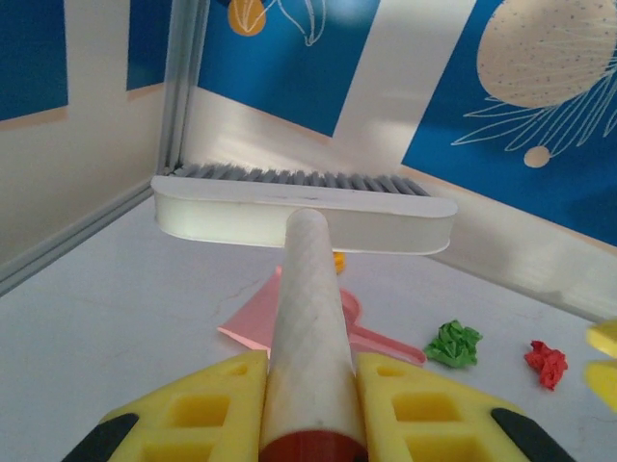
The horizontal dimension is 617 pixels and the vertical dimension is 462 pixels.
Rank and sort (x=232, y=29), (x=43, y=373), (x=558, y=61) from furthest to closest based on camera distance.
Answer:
(x=232, y=29), (x=558, y=61), (x=43, y=373)

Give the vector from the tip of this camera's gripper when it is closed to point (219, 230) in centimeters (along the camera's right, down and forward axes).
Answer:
(-4.4, -3.5, 8.6)

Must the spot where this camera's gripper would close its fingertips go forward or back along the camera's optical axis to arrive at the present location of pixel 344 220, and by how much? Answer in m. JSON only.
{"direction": "forward", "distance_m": 0.083}

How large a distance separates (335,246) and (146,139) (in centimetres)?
54.5

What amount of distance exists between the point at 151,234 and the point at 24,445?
272 mm

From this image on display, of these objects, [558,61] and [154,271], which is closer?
[154,271]

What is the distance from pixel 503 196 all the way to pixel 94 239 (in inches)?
23.97

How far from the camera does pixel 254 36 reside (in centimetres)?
59.4

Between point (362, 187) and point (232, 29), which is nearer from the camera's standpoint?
point (362, 187)

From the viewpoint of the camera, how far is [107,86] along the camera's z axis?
489 millimetres

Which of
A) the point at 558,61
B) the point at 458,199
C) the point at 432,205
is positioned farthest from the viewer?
the point at 458,199

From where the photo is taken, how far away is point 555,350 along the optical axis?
48.7 cm

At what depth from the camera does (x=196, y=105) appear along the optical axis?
0.67 metres

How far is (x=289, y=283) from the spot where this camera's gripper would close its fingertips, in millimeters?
32

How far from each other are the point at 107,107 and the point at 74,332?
30.9 cm

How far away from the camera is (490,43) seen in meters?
0.53

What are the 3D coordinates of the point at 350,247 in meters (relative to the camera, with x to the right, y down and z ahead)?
(0.020, 0.008, 0.184)

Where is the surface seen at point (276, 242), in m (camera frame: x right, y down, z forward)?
(-0.016, 0.006, 0.181)

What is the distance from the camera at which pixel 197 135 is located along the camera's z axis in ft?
2.27

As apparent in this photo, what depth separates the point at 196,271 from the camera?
0.46 metres

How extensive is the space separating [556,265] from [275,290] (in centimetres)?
51.2

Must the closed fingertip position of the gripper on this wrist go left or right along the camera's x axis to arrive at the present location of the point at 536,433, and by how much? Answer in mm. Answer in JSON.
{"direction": "right", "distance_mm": 35}

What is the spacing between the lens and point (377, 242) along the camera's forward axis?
0.600 feet

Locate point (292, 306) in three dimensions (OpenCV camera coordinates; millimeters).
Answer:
(-5, 21, 106)

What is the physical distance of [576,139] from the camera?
562 mm

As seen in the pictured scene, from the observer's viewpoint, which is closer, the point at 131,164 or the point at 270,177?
the point at 270,177

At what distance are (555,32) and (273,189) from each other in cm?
54.0
